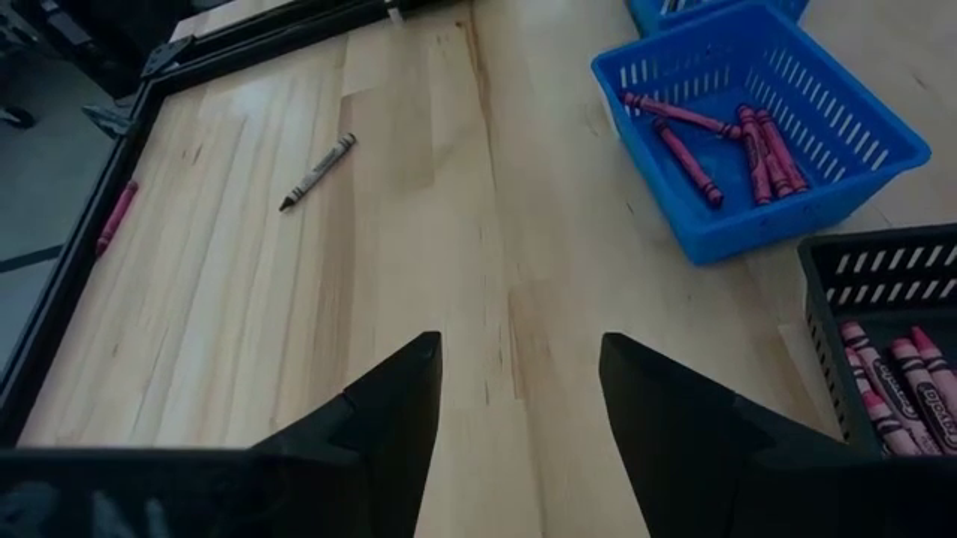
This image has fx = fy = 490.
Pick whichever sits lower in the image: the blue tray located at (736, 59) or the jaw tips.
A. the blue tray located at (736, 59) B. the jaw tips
B.

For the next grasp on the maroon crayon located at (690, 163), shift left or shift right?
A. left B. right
B.

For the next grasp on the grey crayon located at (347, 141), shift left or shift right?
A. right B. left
B.

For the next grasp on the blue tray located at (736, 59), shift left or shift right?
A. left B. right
B.

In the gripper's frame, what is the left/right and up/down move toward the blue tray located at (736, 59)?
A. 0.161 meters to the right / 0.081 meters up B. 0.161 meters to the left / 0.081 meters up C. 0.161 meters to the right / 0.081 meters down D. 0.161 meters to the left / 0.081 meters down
A.

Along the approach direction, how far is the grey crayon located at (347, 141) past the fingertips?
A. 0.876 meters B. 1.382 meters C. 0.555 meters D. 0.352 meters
D.

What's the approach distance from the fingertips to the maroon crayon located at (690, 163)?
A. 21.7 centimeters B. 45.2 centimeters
A.

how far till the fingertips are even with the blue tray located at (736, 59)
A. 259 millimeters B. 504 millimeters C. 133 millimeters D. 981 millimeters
A.

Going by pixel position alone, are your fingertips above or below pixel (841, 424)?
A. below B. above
B.

